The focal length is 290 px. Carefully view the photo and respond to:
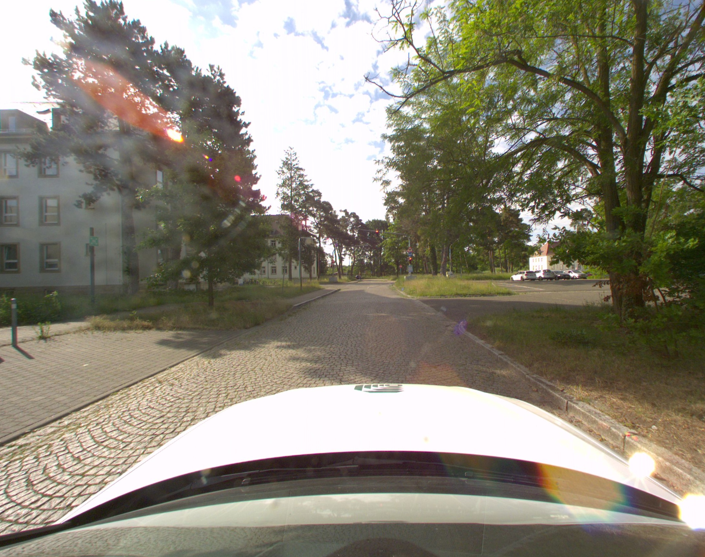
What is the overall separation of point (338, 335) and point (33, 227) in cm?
2871

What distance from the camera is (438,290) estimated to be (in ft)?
64.0

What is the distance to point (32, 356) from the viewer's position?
669 cm

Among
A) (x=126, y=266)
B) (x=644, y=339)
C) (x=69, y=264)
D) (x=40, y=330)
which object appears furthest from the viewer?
(x=69, y=264)

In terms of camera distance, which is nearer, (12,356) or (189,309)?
(12,356)

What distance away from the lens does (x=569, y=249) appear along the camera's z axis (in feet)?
12.6

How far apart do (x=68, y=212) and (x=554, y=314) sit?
103 feet

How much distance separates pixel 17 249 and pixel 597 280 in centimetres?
3675

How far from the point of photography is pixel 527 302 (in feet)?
43.0

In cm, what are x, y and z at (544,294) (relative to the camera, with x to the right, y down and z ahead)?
(1180, 97, 1713)

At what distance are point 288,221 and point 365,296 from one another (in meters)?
35.7

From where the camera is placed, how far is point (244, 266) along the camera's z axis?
41.1 feet

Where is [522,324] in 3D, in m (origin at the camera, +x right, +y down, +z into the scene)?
(3.95, 1.05, 6.52)

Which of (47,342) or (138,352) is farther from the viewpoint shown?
(47,342)

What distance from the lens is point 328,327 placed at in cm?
861

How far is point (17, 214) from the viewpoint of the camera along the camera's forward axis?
78.4 feet

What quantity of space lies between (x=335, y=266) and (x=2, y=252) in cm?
3930

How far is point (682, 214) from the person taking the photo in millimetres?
8544

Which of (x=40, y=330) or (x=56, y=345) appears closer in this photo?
(x=56, y=345)

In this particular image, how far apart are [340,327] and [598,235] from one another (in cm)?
636

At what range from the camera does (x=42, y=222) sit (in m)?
23.7

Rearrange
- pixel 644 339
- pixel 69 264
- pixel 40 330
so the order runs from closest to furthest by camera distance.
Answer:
pixel 644 339 < pixel 40 330 < pixel 69 264

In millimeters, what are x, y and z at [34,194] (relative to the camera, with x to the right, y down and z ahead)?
(-23386, -6206, 23671)
